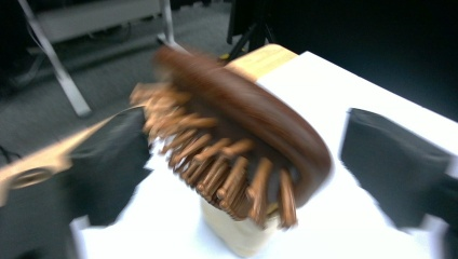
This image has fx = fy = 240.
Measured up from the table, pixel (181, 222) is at 0 cm.
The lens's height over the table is 27 cm.
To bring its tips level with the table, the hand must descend 20 cm.
